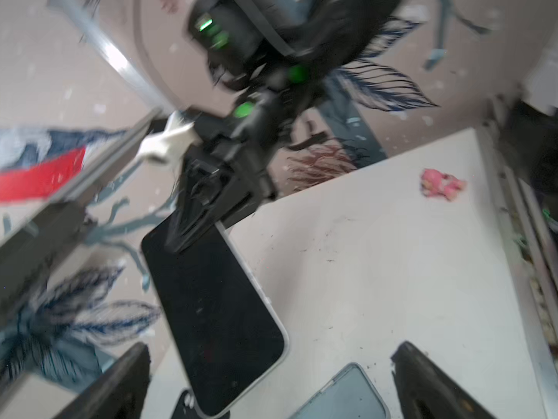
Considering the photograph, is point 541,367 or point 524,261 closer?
point 541,367

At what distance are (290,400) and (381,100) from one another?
0.56 m

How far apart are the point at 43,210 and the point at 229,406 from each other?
588 mm

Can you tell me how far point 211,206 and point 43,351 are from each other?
601mm

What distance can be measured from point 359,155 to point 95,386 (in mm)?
696

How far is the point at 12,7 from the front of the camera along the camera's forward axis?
58.2cm

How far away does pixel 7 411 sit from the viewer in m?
0.47

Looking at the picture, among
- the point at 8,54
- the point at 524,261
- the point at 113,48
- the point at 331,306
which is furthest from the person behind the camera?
the point at 113,48

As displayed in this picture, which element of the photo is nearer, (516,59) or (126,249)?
(516,59)

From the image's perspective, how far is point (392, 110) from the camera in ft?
1.92

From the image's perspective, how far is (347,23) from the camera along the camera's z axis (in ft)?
0.65

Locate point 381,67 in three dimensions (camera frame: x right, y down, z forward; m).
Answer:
(0.207, -0.270, 0.531)

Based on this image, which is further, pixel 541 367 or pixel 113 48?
pixel 113 48

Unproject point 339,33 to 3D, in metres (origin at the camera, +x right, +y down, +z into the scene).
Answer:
(0.047, -0.128, 0.202)

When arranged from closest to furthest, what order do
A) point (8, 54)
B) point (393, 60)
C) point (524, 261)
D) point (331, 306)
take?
1. point (524, 261)
2. point (331, 306)
3. point (393, 60)
4. point (8, 54)

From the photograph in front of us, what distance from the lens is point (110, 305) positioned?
62.1cm

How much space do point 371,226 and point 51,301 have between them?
2.258 ft

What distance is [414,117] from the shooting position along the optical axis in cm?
58.2

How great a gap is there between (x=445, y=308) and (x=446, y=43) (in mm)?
429

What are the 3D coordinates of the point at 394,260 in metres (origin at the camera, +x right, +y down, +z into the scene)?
(0.185, 0.077, 0.426)

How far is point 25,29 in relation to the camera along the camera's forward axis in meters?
0.59

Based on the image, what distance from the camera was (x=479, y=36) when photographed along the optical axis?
1.497 feet

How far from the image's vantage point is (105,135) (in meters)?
0.68
